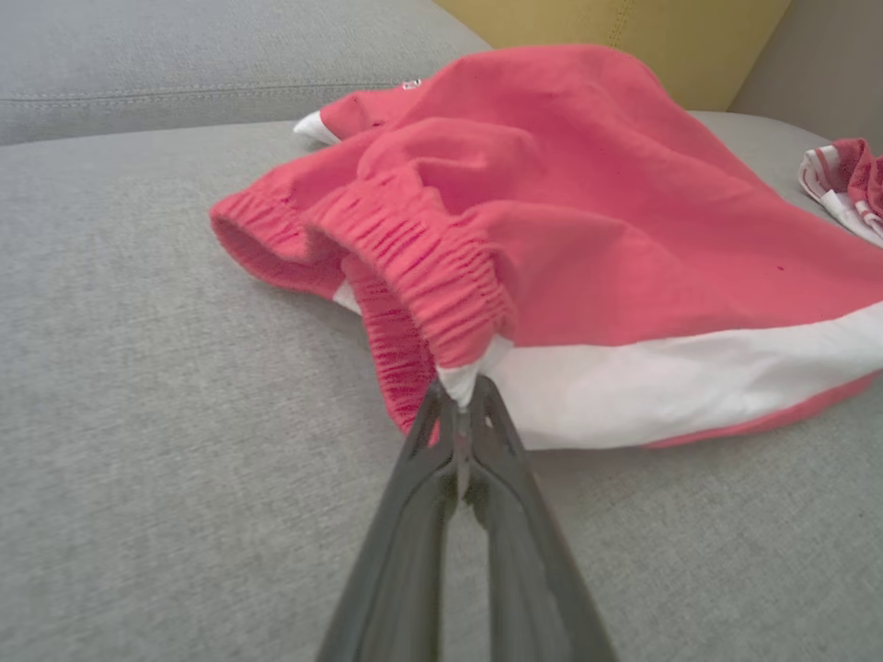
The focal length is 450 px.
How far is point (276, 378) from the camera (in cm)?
14.0
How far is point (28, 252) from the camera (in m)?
0.158
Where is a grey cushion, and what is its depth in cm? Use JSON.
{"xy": [134, 438], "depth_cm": 12.1}
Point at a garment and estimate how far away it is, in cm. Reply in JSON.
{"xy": [559, 251], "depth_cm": 13.0}
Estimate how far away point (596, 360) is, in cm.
13.9
